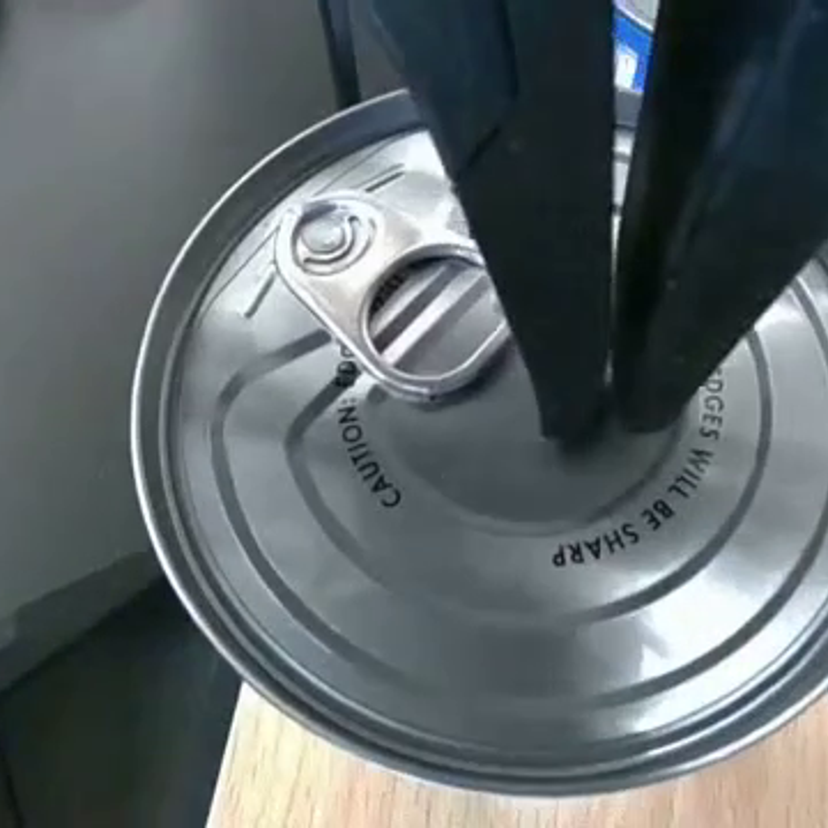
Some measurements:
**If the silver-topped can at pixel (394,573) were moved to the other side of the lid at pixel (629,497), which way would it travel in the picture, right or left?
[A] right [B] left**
A

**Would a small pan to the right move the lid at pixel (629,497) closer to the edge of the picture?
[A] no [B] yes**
A

